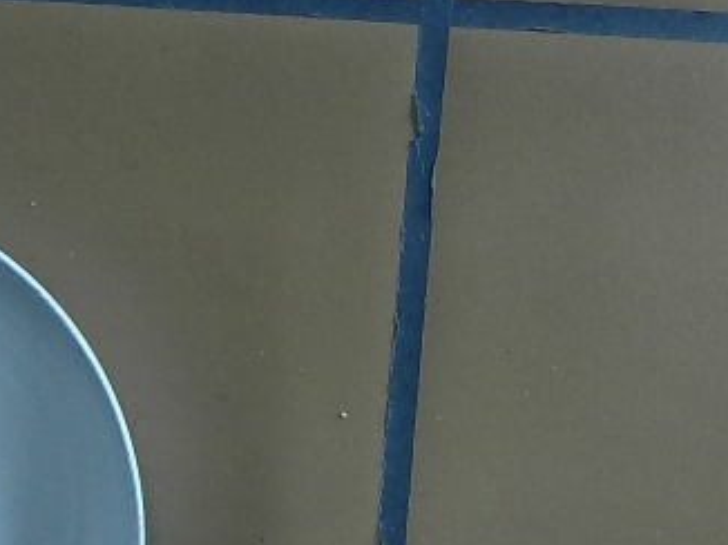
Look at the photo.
the spot at pixel <720, 255> distance to camera: 36.3 centimeters.
the spot at pixel <510, 195> camera depth: 36.2 centimeters.
the spot at pixel <132, 110> distance from viewpoint: 36.2 centimeters.
